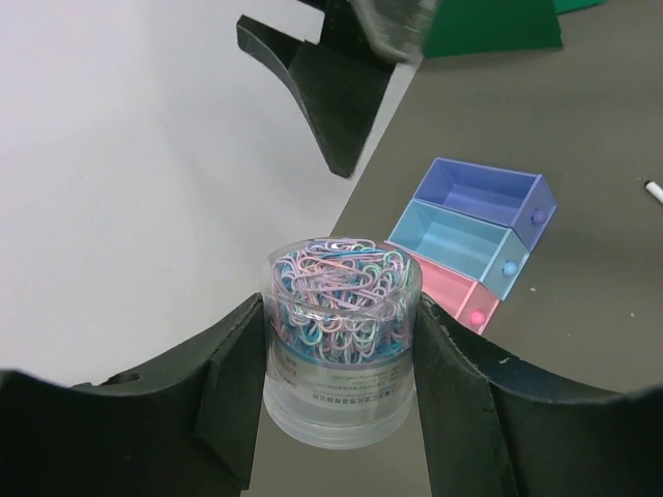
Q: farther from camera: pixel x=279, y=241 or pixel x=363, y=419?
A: pixel x=279, y=241
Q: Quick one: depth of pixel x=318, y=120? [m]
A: approximately 0.236 metres
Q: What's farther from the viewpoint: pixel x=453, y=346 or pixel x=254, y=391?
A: pixel x=254, y=391
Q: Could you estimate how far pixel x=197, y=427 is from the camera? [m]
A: approximately 0.075 metres
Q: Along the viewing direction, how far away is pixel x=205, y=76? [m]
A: approximately 0.582 metres
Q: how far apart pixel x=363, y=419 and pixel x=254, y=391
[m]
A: approximately 0.037 metres
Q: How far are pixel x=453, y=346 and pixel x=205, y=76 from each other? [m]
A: approximately 0.601 metres
